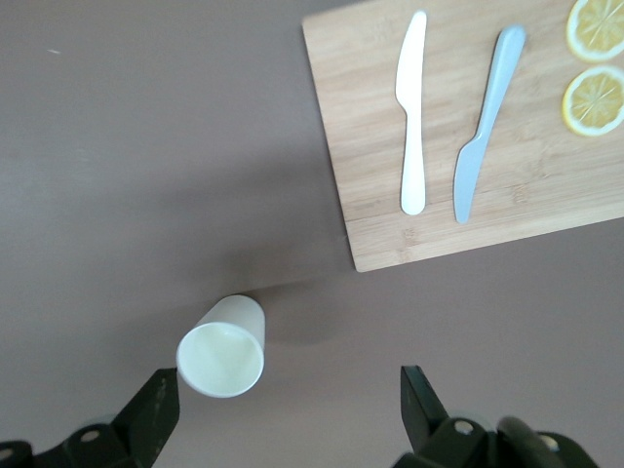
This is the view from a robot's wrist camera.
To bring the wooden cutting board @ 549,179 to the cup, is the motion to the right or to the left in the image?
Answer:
left
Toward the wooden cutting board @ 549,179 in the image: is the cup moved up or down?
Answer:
up
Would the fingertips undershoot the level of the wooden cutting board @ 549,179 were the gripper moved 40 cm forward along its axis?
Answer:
no
